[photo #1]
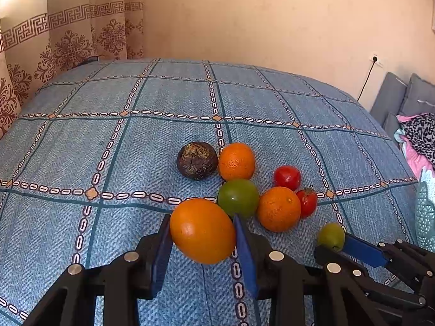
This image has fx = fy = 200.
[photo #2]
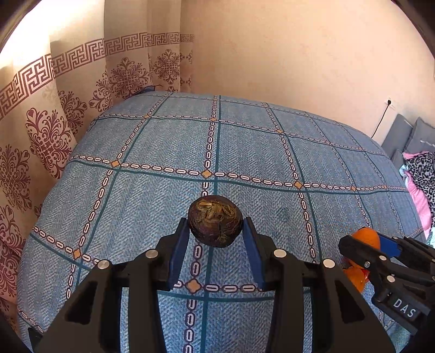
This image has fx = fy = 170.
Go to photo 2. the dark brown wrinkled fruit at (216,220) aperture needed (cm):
3.9
